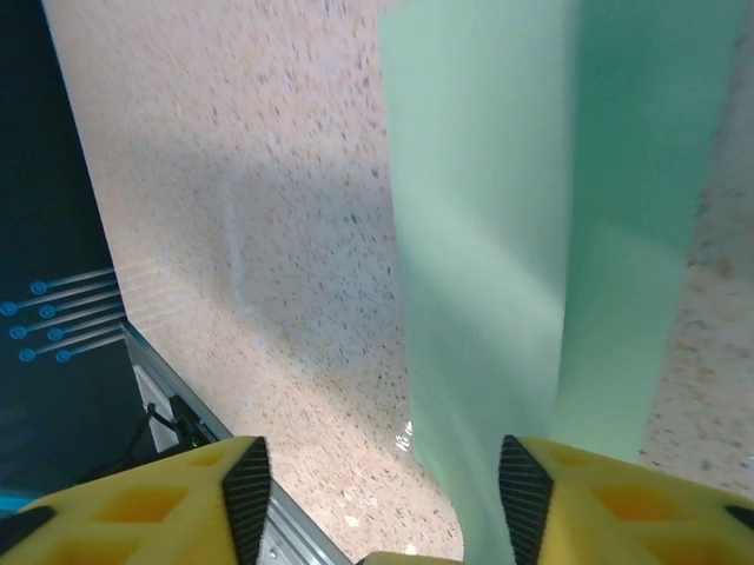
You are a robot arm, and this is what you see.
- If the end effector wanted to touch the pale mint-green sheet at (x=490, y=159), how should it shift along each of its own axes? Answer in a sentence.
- Go 35 mm to the right, 43 mm up and 84 mm forward.
